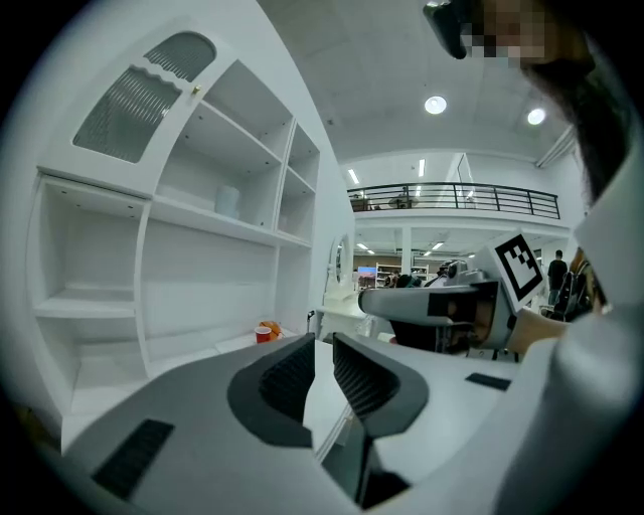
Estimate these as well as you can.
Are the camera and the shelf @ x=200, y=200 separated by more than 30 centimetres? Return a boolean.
True
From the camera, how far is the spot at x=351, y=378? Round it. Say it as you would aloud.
Eight centimetres.
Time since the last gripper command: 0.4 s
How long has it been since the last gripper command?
It has been 0.4 s since the last gripper command.
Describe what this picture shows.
A gripper with dark ribbed fingers is in front of a white shelving unit in a large indoor space, with a railed balcony and people in the background.
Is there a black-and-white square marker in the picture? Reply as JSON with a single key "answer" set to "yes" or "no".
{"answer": "yes"}
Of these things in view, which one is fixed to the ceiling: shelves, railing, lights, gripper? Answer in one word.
Lights
